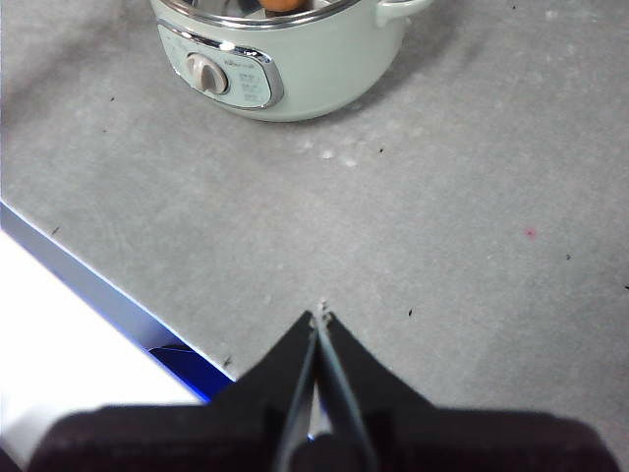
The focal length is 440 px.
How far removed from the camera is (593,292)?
1.238 ft

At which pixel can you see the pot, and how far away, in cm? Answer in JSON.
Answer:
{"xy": [286, 59], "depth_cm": 35.8}

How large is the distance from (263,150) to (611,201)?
33.2 cm

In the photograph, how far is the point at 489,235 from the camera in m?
0.403

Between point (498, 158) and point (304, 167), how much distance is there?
189 millimetres

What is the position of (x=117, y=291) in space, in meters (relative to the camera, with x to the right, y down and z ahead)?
(-0.188, 0.052, 0.408)

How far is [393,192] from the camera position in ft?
1.397

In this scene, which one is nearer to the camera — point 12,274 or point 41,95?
point 12,274

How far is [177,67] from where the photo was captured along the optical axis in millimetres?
401

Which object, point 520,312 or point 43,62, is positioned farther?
point 43,62

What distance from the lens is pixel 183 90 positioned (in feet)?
1.594

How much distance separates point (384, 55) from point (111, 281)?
331 mm

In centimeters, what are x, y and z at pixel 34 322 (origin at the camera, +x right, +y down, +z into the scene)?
(-25.7, 7.8, 39.7)

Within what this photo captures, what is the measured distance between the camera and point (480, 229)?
40.5 cm

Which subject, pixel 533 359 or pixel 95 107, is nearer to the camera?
pixel 533 359

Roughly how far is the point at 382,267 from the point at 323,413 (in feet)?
0.958

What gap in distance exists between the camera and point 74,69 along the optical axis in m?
0.506

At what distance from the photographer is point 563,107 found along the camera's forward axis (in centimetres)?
44.6
